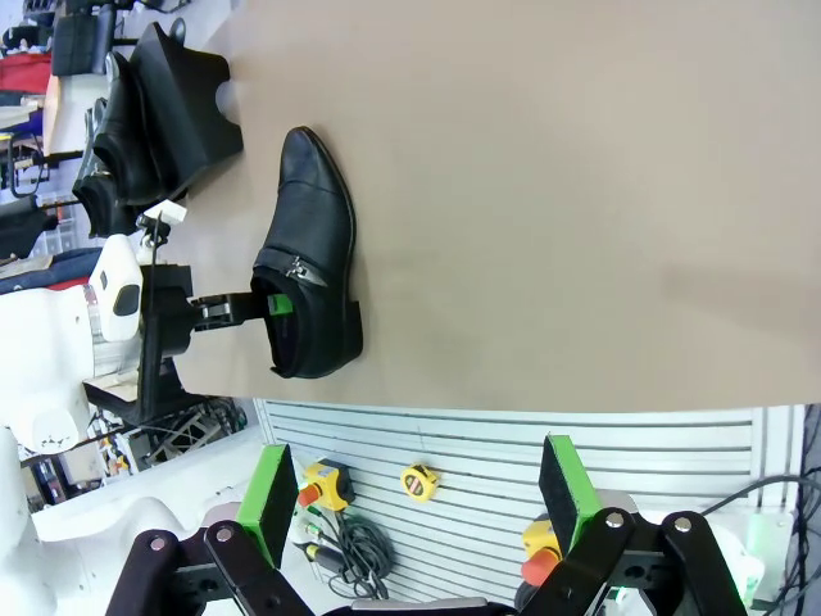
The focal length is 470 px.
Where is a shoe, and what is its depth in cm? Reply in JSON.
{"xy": [311, 257], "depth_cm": 46.7}
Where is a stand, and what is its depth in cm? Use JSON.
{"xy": [180, 98], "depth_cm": 53.2}
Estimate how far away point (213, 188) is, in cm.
68.4
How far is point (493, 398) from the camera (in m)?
0.431
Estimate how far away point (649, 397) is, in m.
0.328
